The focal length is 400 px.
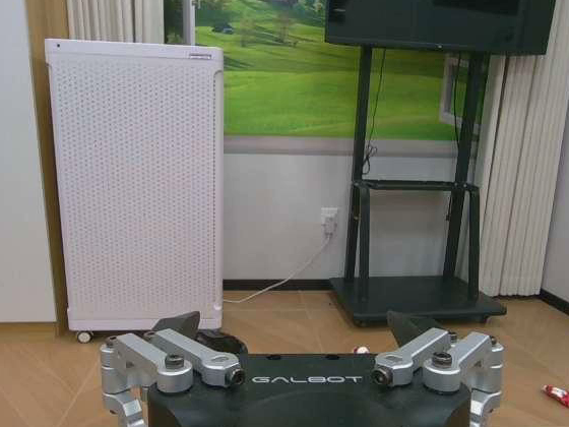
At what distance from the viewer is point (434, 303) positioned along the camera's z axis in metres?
1.76

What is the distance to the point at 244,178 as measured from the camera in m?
1.93

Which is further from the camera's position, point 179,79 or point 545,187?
point 545,187

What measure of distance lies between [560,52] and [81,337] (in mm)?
2345

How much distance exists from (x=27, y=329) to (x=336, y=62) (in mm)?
1715

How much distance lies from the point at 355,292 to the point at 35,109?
1.46 m

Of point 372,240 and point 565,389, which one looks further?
point 372,240

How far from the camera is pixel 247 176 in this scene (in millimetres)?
1933

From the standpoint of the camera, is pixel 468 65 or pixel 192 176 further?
pixel 468 65

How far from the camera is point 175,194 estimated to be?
4.562ft

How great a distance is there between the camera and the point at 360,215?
68.88 inches

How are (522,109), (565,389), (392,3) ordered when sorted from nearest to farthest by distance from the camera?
(565,389) < (392,3) < (522,109)

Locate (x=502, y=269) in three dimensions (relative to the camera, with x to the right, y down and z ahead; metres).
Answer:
(1.091, 0.284, 2.012)

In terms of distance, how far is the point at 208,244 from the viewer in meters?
1.44

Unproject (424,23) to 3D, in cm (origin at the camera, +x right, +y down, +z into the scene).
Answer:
(56.1, -76.2, 164.0)

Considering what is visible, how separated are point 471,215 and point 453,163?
1.090ft

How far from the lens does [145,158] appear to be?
4.447ft

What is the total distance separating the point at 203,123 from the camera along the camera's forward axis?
135.6 cm

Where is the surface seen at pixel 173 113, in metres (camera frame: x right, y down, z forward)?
(-0.372, -0.334, 1.338)

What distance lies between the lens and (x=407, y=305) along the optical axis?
172.4 centimetres

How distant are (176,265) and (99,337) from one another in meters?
0.41

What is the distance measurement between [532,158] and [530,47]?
1.623 feet

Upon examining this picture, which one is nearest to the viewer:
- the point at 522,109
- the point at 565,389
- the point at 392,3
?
the point at 565,389
